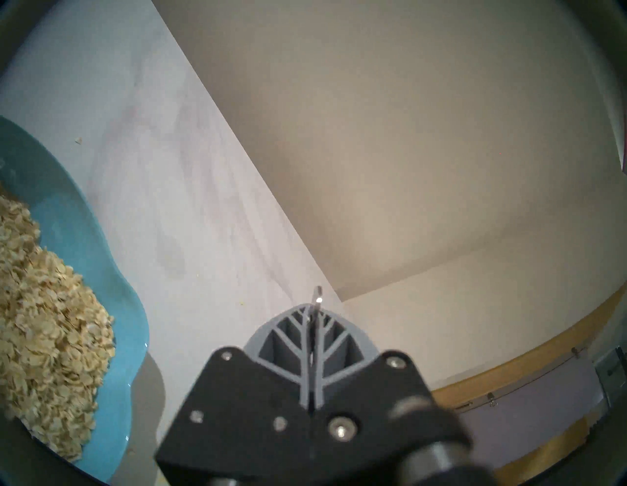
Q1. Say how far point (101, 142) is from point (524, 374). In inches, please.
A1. 67.7 in

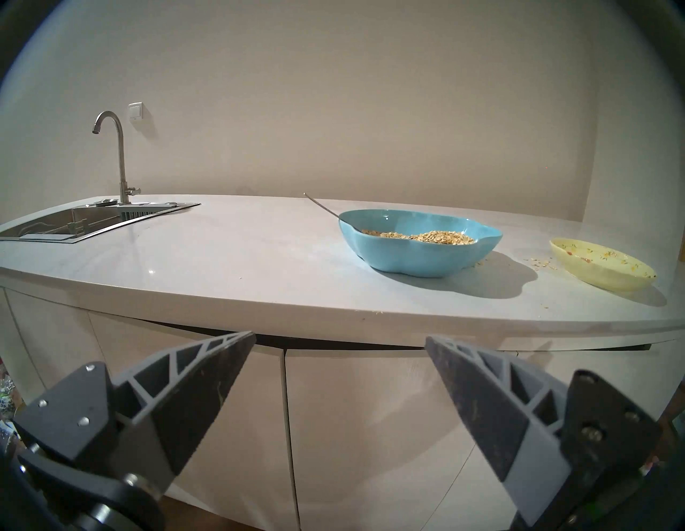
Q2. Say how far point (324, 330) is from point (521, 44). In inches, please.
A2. 58.6 in

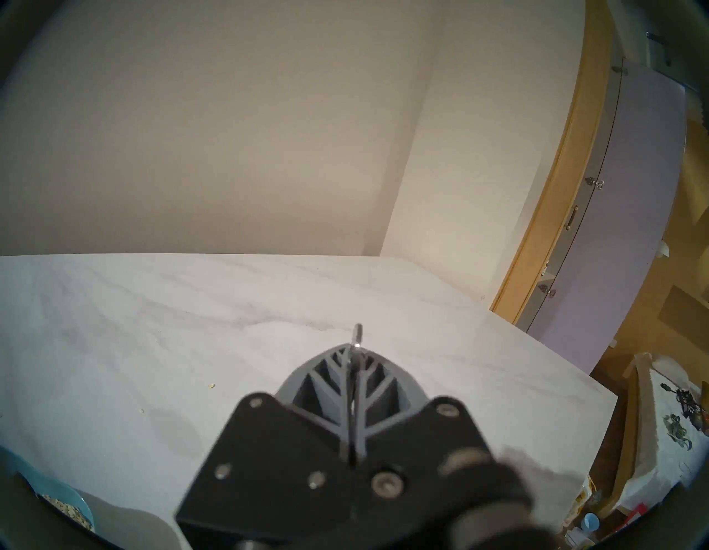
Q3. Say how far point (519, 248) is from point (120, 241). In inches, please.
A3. 53.4 in

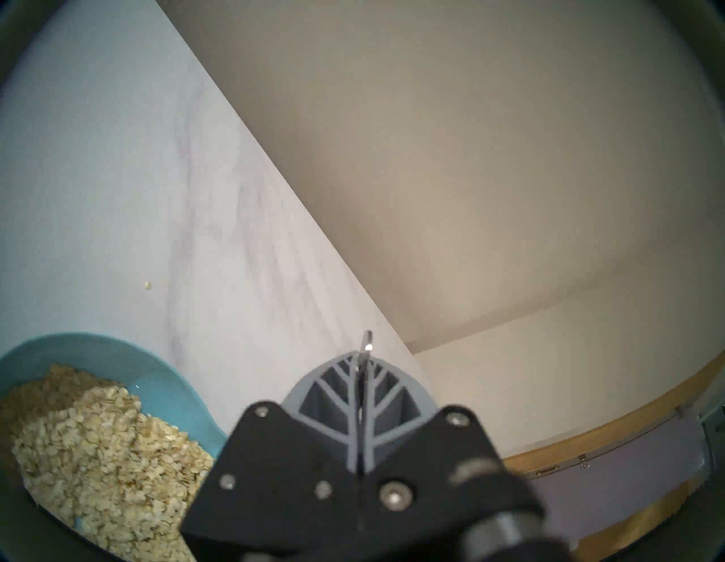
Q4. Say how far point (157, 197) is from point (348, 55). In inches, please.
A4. 23.9 in

